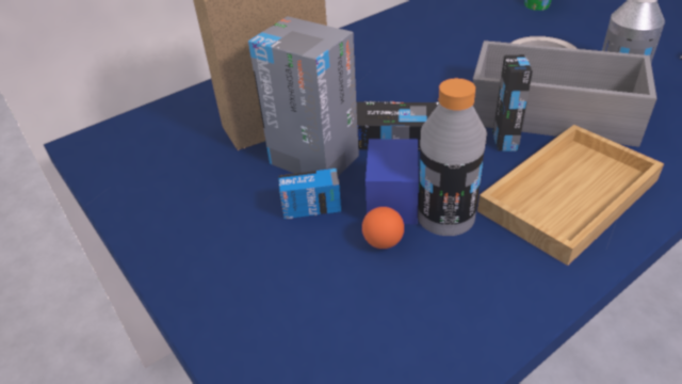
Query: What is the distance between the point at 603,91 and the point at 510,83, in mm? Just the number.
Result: 112
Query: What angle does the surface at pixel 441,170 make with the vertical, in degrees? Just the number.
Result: 0
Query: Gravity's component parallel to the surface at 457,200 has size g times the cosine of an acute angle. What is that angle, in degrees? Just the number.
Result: 0
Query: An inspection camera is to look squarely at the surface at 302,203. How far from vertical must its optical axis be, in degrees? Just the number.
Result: 90
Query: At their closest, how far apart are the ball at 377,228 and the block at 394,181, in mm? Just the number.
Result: 6
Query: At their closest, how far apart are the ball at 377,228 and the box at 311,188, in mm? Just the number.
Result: 42
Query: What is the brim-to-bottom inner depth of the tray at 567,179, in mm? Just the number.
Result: 16
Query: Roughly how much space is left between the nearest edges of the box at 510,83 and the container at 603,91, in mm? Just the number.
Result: 5
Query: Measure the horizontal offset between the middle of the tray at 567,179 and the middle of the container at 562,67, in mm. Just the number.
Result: 155
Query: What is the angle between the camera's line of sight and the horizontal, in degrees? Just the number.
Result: 41
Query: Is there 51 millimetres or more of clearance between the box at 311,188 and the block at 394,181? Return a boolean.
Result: False
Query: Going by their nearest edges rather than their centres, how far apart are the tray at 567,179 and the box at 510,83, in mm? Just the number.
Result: 30
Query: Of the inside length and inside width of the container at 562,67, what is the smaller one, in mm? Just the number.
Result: 85
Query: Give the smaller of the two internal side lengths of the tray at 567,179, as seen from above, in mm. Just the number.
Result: 90
